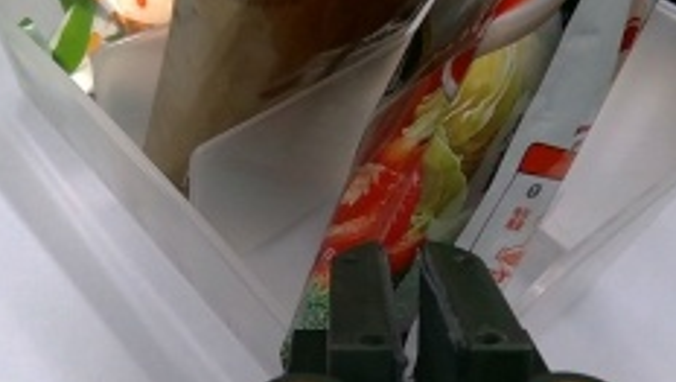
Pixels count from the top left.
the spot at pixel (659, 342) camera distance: 22 cm.
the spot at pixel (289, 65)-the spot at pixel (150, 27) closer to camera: The spot at pixel (289, 65).
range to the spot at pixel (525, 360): 7 cm.
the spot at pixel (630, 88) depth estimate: 21 cm.
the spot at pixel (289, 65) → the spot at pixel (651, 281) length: 16 cm.
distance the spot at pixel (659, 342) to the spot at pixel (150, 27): 21 cm.
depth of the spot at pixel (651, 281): 24 cm.
